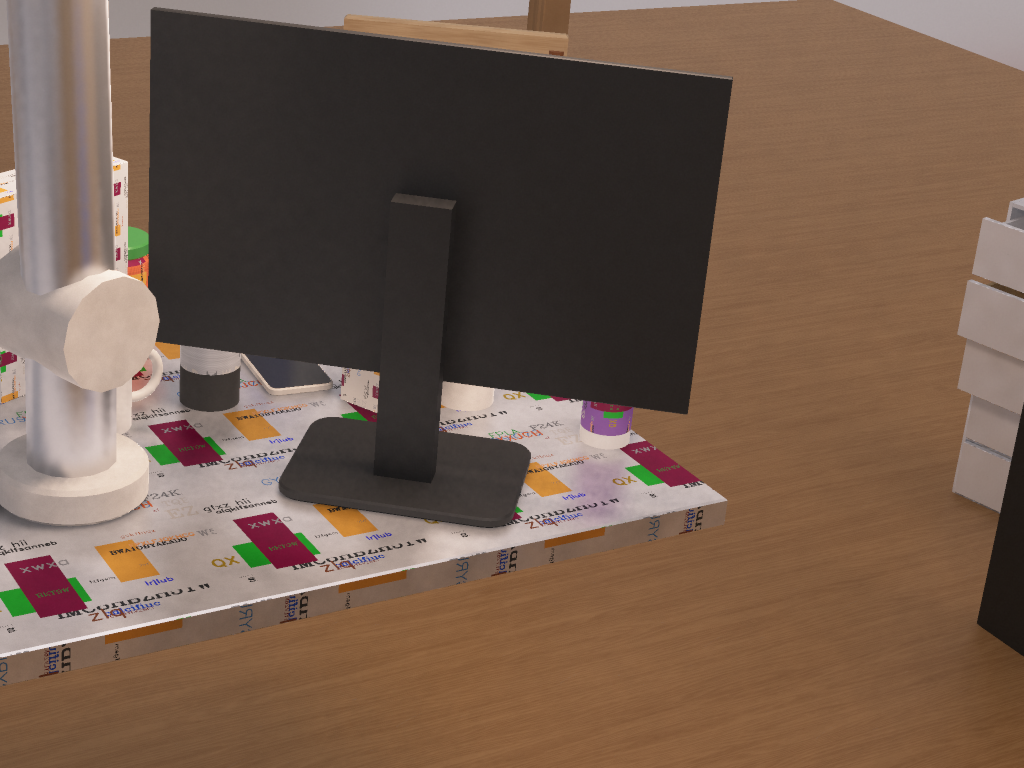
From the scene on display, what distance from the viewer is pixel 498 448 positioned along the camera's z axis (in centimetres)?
188.4

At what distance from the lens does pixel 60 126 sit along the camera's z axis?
1.565 metres

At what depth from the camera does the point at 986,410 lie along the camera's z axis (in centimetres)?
380.1

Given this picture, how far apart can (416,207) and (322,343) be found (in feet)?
0.579

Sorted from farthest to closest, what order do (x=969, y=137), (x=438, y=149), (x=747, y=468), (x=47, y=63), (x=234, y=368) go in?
(x=969, y=137) → (x=747, y=468) → (x=234, y=368) → (x=438, y=149) → (x=47, y=63)

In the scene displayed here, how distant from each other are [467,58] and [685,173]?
21.3 centimetres

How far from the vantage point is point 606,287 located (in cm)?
173.1

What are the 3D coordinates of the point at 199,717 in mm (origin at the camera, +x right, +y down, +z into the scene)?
(-481, 513, 2975)

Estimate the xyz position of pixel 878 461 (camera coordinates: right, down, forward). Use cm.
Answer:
(76.2, 16.1, 402.2)

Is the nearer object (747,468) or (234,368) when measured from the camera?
(234,368)

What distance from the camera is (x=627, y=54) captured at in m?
6.964

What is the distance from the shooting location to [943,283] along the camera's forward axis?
16.551 feet

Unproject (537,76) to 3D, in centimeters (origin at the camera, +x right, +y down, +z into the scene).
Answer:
(2.2, -26.5, 166.3)

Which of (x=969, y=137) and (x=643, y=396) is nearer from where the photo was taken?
(x=643, y=396)

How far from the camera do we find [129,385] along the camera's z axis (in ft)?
6.096

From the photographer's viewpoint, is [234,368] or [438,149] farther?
[234,368]

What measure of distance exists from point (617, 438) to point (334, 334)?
1.043ft

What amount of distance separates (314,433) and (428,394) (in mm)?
165

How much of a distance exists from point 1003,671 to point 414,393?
1.854 m

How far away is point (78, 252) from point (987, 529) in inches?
100.50

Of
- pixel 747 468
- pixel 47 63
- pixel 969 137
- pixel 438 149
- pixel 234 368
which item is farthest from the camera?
pixel 969 137

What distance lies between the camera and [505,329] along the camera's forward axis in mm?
1761

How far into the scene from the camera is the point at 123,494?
1704mm
